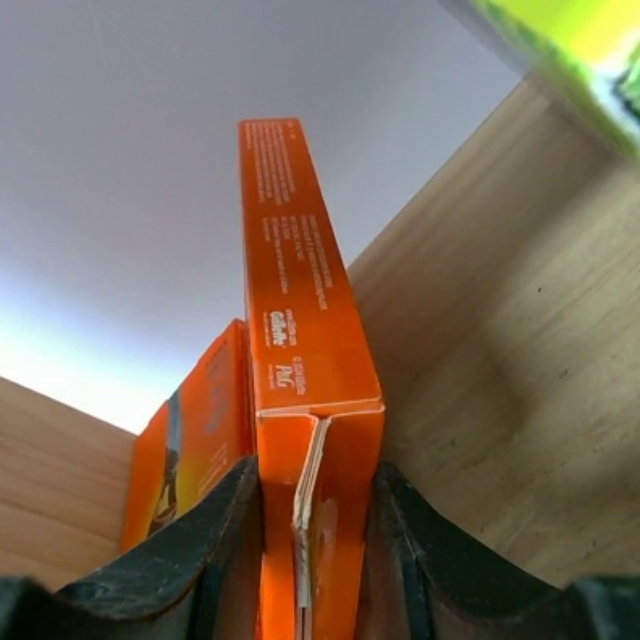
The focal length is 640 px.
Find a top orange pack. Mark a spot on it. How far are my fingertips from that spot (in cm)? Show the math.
Where the fingertips would meet: pixel (305, 466), depth: about 14.9 cm
Top orange pack: pixel (312, 367), depth: about 13.1 cm
Ahead = object depth - fingertip depth = 13.1 - 14.9 = -1.8 cm
Right of the fingertips: about 0.2 cm
Down from the fingertips: about -2.2 cm
Total distance = sqrt(ahead^2 + right^2 + down^2) = sqrt((-1.8)^2 + 0.2^2 + (-2.2)^2) = 2.8 cm
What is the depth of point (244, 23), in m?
0.282
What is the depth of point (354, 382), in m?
0.127
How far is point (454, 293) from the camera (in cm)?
21.6
